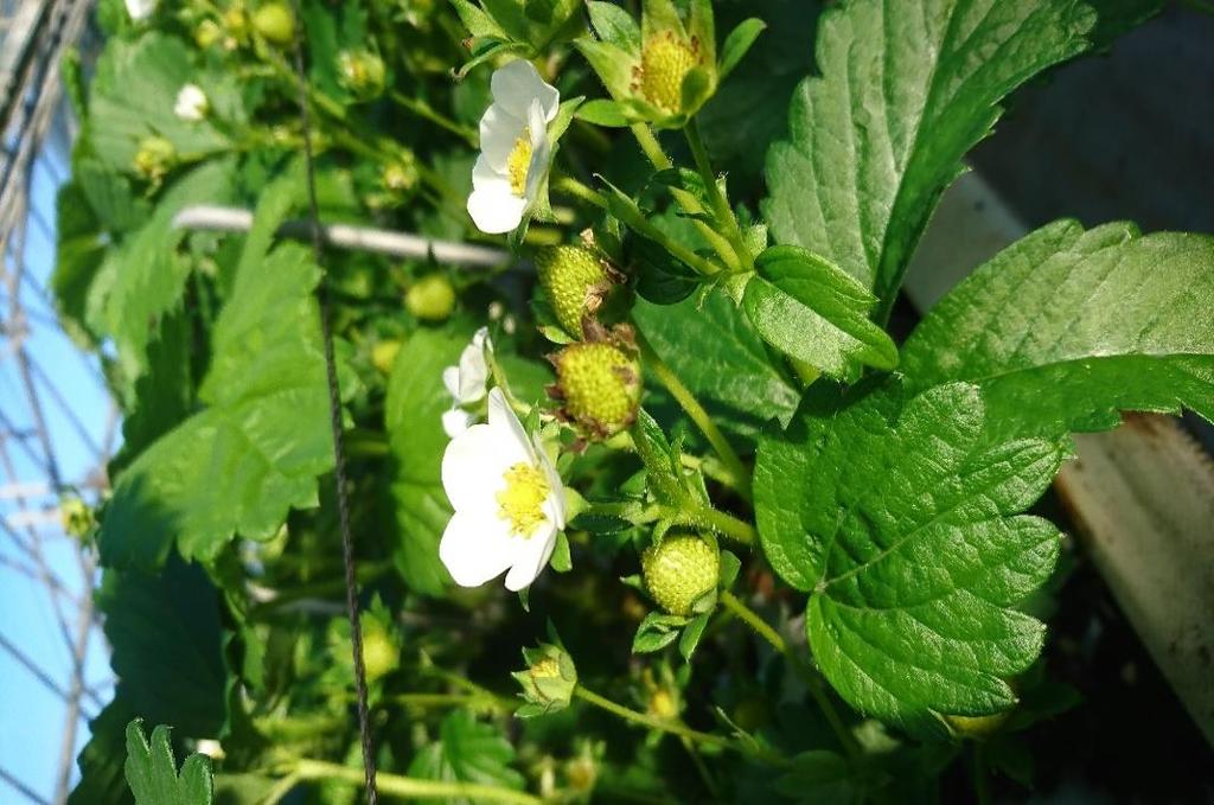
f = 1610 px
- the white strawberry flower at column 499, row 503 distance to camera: 25 cm.
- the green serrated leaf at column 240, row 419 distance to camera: 36 cm.
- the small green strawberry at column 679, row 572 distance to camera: 24 cm.
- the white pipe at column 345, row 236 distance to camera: 39 cm.
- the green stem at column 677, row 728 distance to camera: 29 cm.
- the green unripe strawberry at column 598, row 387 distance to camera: 23 cm.
